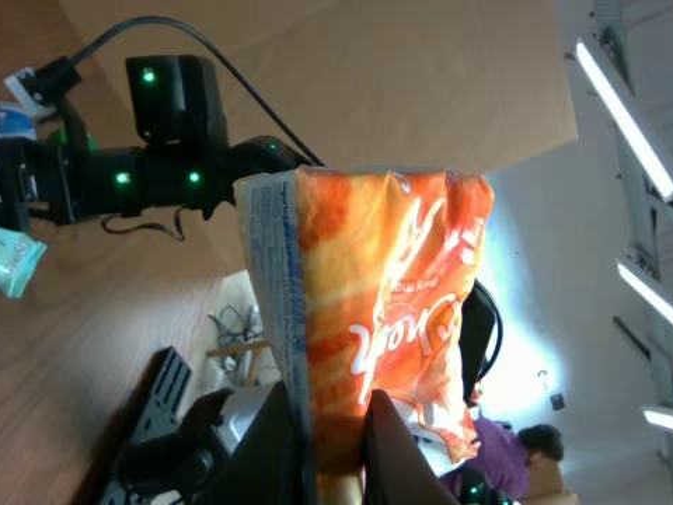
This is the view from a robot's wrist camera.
(1) What is the depth separation between pixel column 480, row 365 and pixel column 624, row 59, the farther of the two?
Solution: About 97.6 inches further away.
(2) Report the depth value at pixel column 168, row 396.
Solution: Somewhere near 25.2 inches.
(3) Is pixel column 474, row 100 more in the foreground than pixel column 599, row 373? True or false?
Solution: true
(4) Compute the depth of pixel column 456, row 25 in camera coordinates.
Solution: Estimated at 32.1 inches.
(5) Checking: how far is pixel column 202, row 243 from pixel column 456, row 25?
Solution: Just about 25.6 inches.
(6) depth of pixel column 202, row 243
Solution: Close to 38.0 inches.
